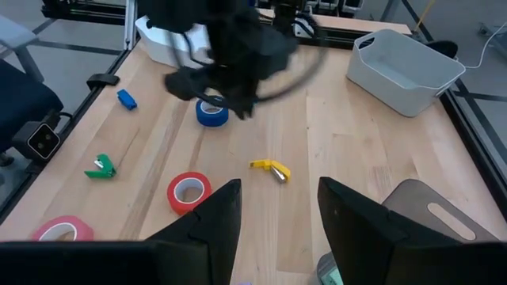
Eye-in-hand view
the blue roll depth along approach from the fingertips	0.351 meters
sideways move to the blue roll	left: 0.088 meters
